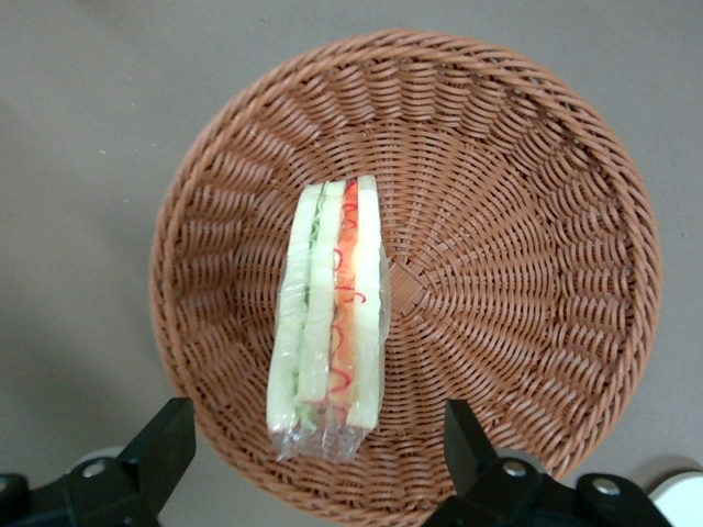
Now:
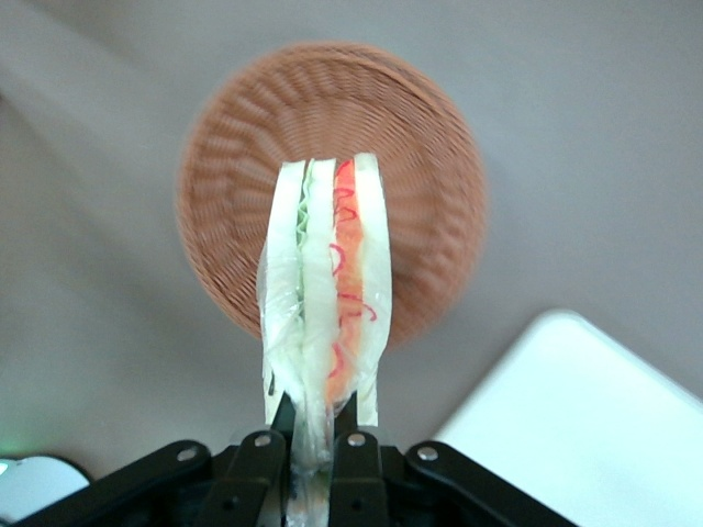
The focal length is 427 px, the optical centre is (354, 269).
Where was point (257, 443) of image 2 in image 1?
on the gripper
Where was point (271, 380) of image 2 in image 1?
moved
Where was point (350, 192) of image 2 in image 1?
moved
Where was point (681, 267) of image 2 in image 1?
out of view
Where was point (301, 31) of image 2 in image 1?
[382, 21]
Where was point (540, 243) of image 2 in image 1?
[678, 368]
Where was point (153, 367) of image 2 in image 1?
hidden
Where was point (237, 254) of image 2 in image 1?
[235, 339]
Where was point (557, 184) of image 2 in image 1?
out of view
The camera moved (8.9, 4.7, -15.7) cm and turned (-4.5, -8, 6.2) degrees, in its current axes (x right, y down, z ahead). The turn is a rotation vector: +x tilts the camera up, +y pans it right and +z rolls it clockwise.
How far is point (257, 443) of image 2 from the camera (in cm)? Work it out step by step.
Same point in image 1: it moves with the camera, so can't triangulate
Estimated depth ≈ 11.5 cm
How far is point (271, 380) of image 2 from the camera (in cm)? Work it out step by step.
Same point in image 1: it moved, so can't triangulate
Estimated depth ≈ 14.9 cm
